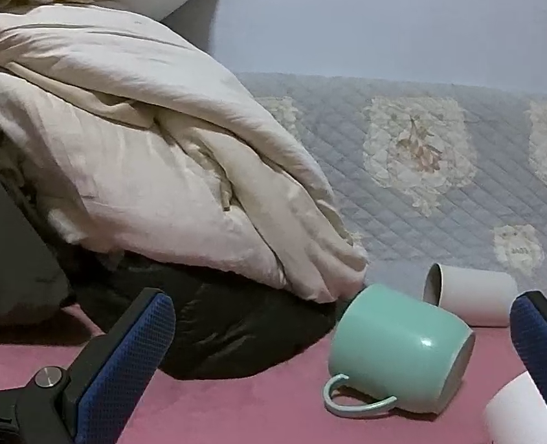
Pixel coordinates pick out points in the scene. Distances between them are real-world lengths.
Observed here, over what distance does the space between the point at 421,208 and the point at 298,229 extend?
0.286 m

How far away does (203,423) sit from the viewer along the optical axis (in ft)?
0.839

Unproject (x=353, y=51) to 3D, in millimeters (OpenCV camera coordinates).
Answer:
(146, -323, 696)

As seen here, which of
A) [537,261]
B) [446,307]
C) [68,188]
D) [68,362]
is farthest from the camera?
[537,261]

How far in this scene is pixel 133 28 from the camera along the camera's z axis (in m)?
0.389

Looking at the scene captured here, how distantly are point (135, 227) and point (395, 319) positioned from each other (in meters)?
0.210

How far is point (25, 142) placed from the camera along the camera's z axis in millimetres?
308

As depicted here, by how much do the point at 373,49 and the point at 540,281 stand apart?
516 mm

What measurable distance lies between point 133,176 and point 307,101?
410 millimetres

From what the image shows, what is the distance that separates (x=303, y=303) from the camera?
1.360 feet

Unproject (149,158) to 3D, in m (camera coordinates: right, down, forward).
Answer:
(-0.109, -0.053, 0.334)

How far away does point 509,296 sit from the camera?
429mm

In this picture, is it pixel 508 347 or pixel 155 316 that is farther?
pixel 508 347

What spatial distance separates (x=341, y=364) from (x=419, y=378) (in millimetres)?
61

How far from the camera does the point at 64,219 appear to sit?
0.337 meters

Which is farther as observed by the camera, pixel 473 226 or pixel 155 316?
pixel 473 226

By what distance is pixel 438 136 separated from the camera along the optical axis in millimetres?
604

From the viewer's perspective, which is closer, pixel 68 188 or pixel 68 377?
pixel 68 377

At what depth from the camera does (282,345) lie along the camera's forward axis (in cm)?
36.5

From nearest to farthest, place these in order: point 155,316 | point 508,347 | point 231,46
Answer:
point 155,316, point 508,347, point 231,46

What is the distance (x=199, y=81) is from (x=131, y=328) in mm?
334

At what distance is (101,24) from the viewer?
362mm

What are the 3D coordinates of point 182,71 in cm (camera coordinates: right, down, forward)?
(-9.7, -14.9, 37.7)
